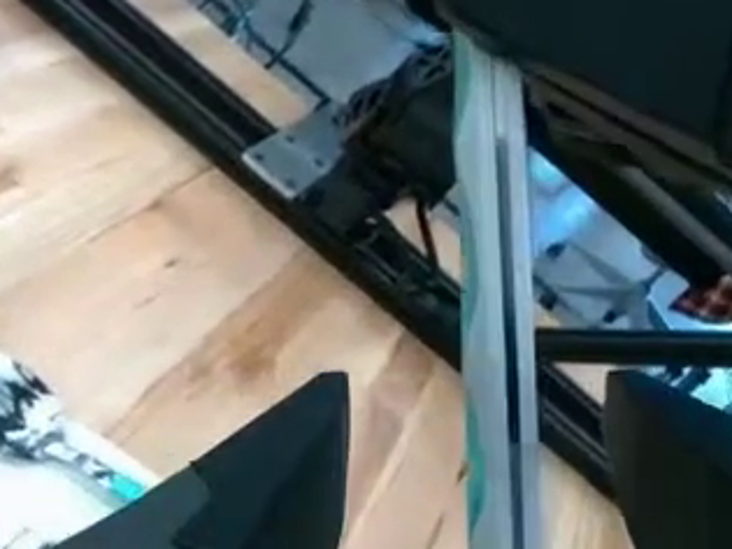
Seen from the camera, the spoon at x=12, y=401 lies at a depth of 34.4 cm.
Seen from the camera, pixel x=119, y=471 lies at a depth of 36.5 cm.
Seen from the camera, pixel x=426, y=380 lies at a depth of 56.0 cm.
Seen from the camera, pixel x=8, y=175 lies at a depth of 45.5 cm.
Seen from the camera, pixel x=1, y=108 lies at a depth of 49.3 cm.
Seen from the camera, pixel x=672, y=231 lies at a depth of 80.8 cm.
